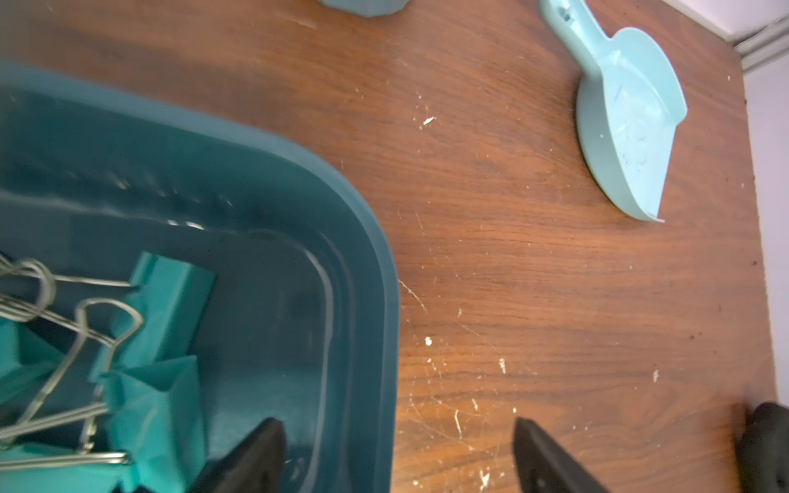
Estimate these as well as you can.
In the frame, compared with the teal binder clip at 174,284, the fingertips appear lower.
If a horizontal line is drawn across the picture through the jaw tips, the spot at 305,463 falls below it.
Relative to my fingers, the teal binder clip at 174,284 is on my left.
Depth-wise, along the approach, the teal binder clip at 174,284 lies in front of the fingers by 33 millimetres.
